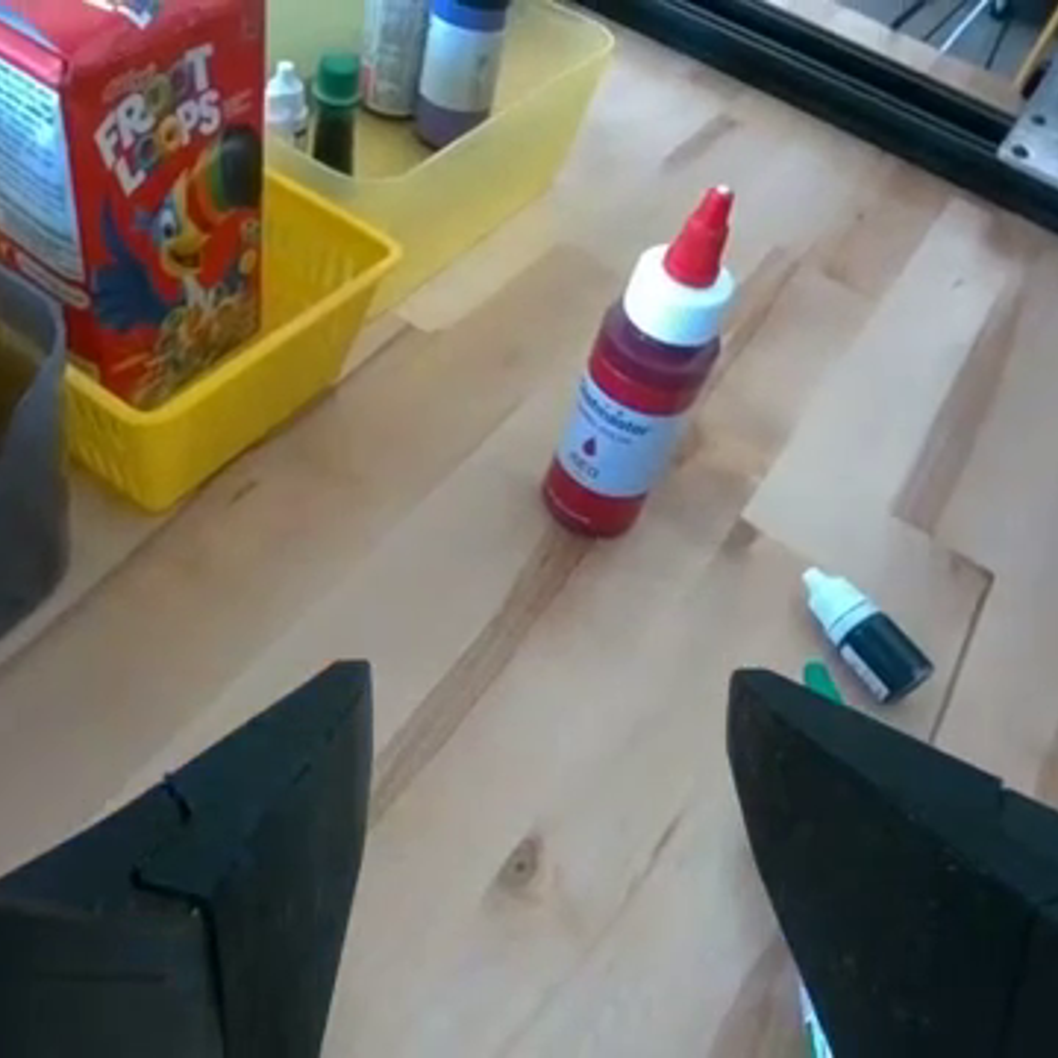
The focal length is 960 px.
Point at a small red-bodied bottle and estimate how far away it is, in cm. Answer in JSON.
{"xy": [656, 342], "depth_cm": 25.7}
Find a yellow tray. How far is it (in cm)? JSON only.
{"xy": [154, 451], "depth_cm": 25.6}
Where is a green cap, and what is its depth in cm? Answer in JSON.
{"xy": [336, 74], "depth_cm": 35.0}
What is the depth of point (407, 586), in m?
0.293
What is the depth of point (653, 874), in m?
0.250
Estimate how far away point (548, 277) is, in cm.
40.5
